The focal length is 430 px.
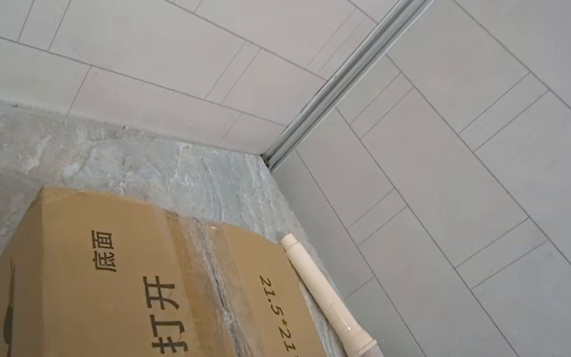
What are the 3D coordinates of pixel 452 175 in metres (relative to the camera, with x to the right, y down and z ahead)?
(0.276, -0.004, 0.761)

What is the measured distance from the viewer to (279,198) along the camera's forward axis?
84.5 centimetres

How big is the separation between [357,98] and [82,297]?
727mm

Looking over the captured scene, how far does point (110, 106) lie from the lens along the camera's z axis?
633mm

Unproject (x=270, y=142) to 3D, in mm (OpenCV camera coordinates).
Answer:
(-41, -73, 942)

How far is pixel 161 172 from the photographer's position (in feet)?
2.099

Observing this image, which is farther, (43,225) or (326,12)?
(326,12)

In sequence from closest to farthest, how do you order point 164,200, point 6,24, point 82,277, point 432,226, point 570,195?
point 82,277
point 6,24
point 164,200
point 570,195
point 432,226

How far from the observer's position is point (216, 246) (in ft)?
1.069

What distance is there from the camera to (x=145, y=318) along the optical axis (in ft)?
0.779

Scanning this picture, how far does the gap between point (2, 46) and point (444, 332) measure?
768 millimetres

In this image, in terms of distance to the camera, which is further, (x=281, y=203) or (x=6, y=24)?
(x=281, y=203)

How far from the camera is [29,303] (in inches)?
8.38

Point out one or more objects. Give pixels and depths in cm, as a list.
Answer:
- cream wooden handle (332,308): 68.3 cm

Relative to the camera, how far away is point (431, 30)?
2.602ft

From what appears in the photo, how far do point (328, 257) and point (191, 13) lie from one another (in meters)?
0.519

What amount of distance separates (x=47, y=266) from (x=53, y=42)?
1.297 feet

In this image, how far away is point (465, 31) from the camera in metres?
0.760
